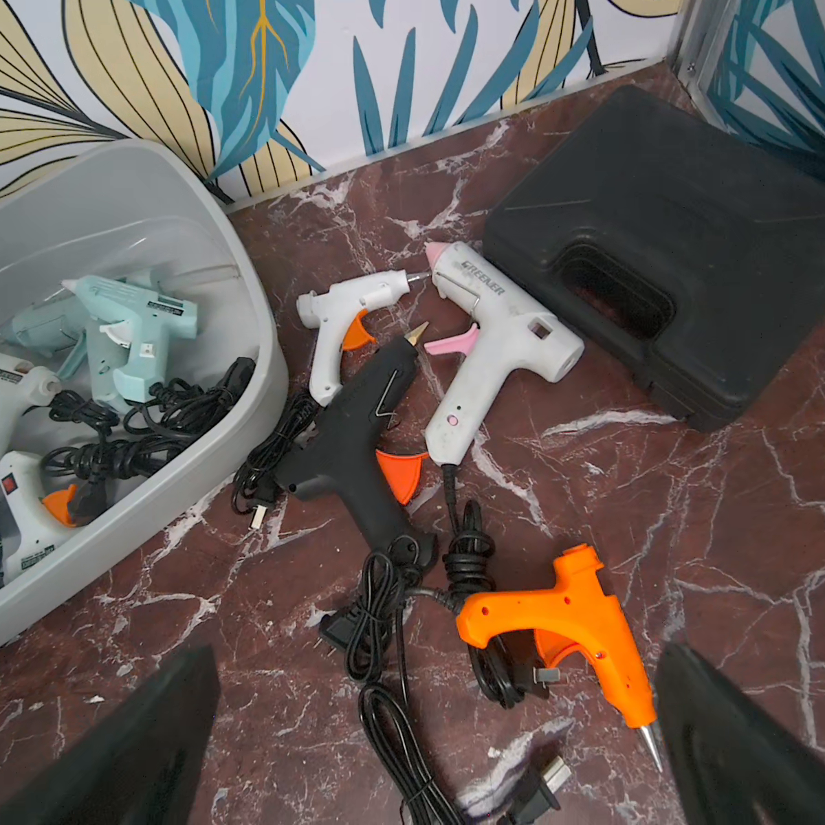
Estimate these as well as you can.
Would 50 centimetres of travel straight ahead put the fingertips further forward than the black hard case seen at (683,249)? Format: JSON Answer: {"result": true}
Is the pink-triggered gun seen at (496,334) to the left of the robot's fingers? Format: JSON Answer: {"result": false}
relative to the small orange-triggered gun seen at (347,313), is the orange glue gun seen at (561,621) down or up in the photo
Format: JSON Answer: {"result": "down"}
The pink-triggered gun seen at (496,334) stays put; if you carried the black hard case seen at (683,249) there, would you move it right or left across the image? Format: JSON Answer: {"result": "left"}
What 3D move in camera directions (left/right, up/down, forward/back) takes the pink-triggered gun seen at (496,334) to the position of the black glue gun seen at (356,444)? [cm] Positive means right and down and forward. Format: JSON Answer: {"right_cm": -11.0, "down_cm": 8.1, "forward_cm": -1.1}
Which horizontal direction does the small orange-triggered gun seen at (347,313) take toward the pink-triggered gun seen at (496,334) in this image, right or left? Format: JSON Answer: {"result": "right"}
moving the gripper 26 centimetres forward: do the fingertips end up past the orange glue gun seen at (561,621)? Format: JSON Answer: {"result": true}
To be placed on the black glue gun seen at (356,444), does the black hard case seen at (683,249) have to go down or up in the frame? Format: JSON Answer: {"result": "down"}
